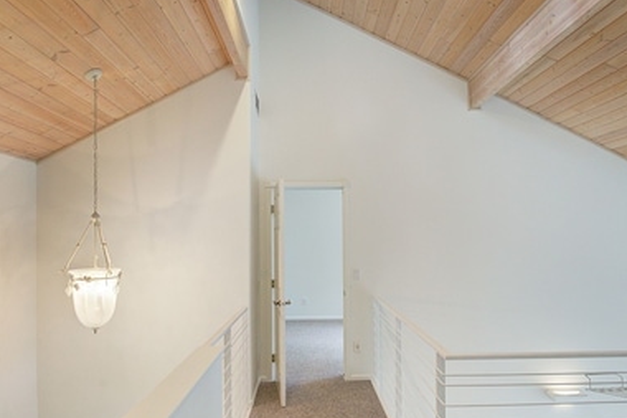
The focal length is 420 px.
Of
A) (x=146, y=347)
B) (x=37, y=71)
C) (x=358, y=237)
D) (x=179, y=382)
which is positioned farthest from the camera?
(x=358, y=237)

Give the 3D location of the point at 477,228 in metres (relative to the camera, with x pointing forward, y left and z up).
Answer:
(4.45, -1.74, -0.23)

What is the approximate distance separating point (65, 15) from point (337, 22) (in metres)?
2.93

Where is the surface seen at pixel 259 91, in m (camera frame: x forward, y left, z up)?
(4.61, 0.57, 1.24)

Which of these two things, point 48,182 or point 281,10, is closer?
point 48,182

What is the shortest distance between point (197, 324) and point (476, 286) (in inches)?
112

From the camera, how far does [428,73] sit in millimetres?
4619

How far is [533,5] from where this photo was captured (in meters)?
3.18

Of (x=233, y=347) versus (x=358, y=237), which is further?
(x=358, y=237)

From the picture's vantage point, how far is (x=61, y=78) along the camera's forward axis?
117 inches

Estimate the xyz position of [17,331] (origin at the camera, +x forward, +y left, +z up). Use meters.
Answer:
(3.66, 2.62, -1.09)

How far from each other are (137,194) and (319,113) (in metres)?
2.03

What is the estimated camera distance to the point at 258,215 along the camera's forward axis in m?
4.45

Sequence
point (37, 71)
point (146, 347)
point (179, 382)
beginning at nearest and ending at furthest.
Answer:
point (179, 382)
point (37, 71)
point (146, 347)

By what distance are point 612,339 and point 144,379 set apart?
4.70 m

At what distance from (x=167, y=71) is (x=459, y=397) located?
4104mm

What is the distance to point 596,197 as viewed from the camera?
442 centimetres

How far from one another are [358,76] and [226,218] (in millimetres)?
2129

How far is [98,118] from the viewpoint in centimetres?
376

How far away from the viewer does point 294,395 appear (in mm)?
3880

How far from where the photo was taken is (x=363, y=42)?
4.66 m

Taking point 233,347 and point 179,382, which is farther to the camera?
point 233,347

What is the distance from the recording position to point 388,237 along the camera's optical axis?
176 inches
